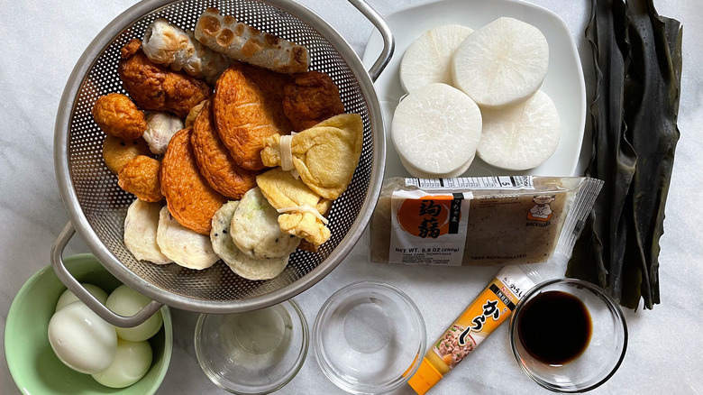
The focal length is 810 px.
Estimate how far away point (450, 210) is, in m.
0.560
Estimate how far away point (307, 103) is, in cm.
51.9
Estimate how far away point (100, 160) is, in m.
0.536
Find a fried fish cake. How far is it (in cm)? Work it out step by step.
Pixel: (249, 111)
Opposite edges: (247, 169), (251, 66)
Span in the image = √((251 − 247)² + (169 − 66)²) = 103 px
Real span ≈ 6.6 cm
Distance = focal length × real span ÷ span in the image = 810 × 6.6 ÷ 103 = 51.9 cm
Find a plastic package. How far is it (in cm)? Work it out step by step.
Pixel: (479, 219)
Opposite edges: (371, 228), (589, 210)
Span in the image = √((589 − 371)² + (228 − 210)²) = 219 px
Real span ≈ 15.3 cm
Distance = focal length × real span ÷ span in the image = 810 × 15.3 ÷ 219 = 56.6 cm
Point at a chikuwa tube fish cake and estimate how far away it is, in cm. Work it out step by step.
Pixel: (250, 43)
Opposite edges: (196, 23), (307, 66)
Span in the image = √((307 − 196)² + (66 − 23)²) = 119 px
Real span ≈ 7.5 cm
Distance = focal length × real span ÷ span in the image = 810 × 7.5 ÷ 119 = 51.1 cm
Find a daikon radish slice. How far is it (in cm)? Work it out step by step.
Pixel: (501, 62)
Opposite edges: (453, 85), (546, 41)
Span in the image = √((546 − 453)² + (85 − 41)²) = 103 px
Real span ≈ 7.1 cm
Distance = focal length × real span ÷ span in the image = 810 × 7.1 ÷ 103 = 55.8 cm
